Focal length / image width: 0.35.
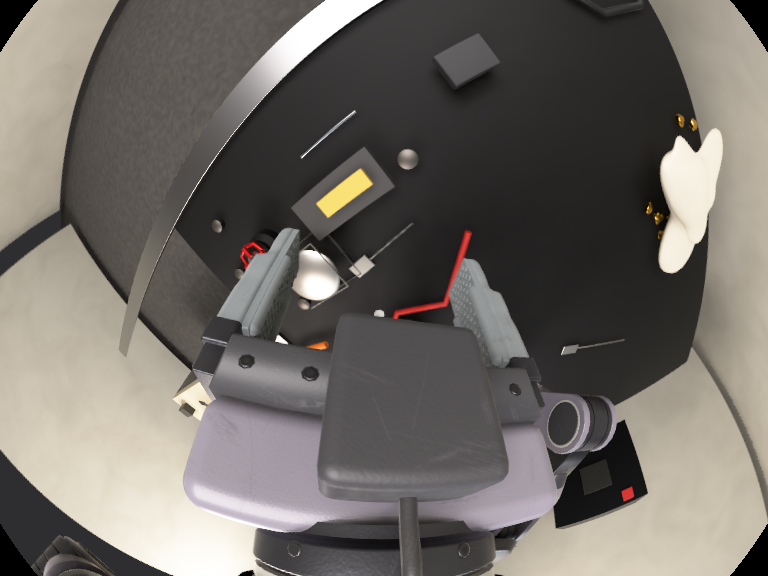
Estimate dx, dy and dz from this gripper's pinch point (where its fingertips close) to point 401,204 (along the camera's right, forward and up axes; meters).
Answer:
(0.039, 0.395, 0.161)

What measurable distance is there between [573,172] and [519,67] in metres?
0.247

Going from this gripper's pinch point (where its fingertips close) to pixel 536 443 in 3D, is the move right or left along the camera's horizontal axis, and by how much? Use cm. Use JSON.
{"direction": "right", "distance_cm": 4.5}

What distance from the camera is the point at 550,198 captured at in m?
0.490

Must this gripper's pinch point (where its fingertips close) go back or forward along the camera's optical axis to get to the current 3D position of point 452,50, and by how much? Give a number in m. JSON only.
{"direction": "forward", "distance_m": 0.162}

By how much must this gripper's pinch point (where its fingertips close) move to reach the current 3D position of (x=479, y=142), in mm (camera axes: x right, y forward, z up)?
(189, 298, 270)

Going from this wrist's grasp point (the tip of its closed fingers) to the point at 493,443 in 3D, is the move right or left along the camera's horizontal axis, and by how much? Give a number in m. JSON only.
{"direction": "right", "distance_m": 0.021}

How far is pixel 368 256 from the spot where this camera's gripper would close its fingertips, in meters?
0.475

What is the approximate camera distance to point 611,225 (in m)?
0.488

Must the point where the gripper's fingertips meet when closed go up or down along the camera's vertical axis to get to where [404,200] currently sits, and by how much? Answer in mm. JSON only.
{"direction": "up", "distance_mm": 168}

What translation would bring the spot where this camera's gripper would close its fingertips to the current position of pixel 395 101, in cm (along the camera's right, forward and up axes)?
(2.4, 27.6, 34.1)

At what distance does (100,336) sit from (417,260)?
3.016 m

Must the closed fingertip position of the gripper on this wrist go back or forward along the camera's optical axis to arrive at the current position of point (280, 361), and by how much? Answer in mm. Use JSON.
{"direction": "back", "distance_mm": 91}

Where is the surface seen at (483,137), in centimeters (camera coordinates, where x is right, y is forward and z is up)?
(19.4, 44.9, 29.3)

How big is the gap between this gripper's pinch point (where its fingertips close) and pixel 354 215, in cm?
45.0

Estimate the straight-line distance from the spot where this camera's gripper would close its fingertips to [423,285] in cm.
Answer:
51.1

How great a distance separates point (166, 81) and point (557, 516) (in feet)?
10.704

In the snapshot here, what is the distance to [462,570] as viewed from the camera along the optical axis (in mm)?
29

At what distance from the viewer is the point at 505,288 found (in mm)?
632

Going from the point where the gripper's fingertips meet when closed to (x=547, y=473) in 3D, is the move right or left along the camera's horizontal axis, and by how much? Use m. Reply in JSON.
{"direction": "right", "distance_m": 0.046}
